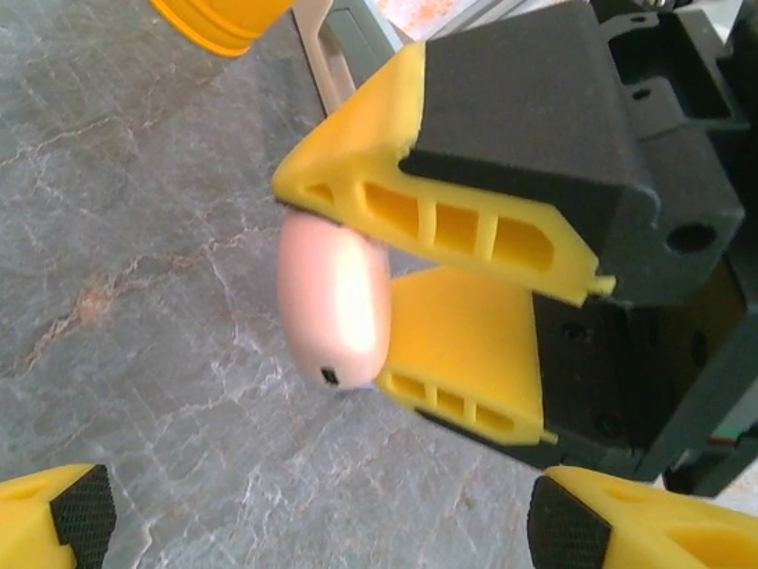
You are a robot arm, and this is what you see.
Question: Estimate how far from the lens the pink charging case is. I need it in centimeters.
Answer: Around 10.7 centimeters.

Question: What does the pink charging case measure lengthwise in centimeters?
Answer: About 3.5 centimeters, I think.

Question: Give me the width of the pink charging case, please. I need it in centimeters.
Answer: 2.4 centimeters, roughly.

